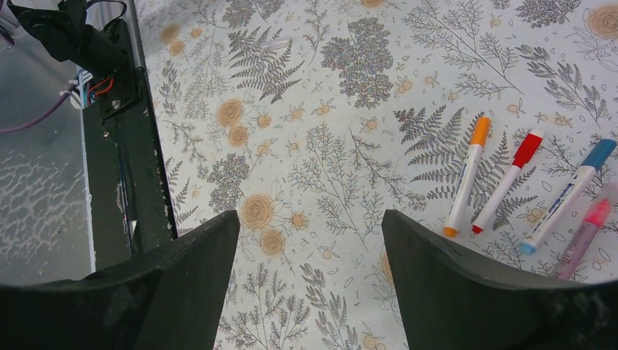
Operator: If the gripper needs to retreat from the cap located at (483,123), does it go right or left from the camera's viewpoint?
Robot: left
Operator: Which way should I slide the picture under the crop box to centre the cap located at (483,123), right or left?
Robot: left
